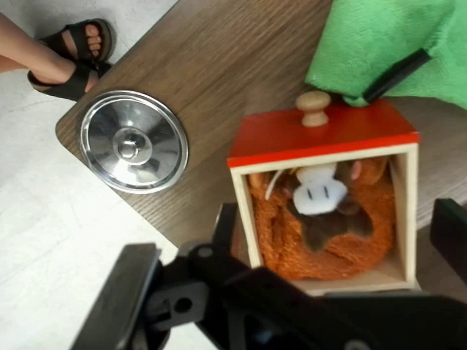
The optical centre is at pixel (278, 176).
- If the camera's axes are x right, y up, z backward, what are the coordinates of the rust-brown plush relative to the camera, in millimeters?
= (53, -56, -256)
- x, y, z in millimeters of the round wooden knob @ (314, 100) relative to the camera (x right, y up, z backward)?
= (25, 51, -238)
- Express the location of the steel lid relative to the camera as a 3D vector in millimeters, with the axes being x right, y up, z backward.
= (-126, 36, -313)
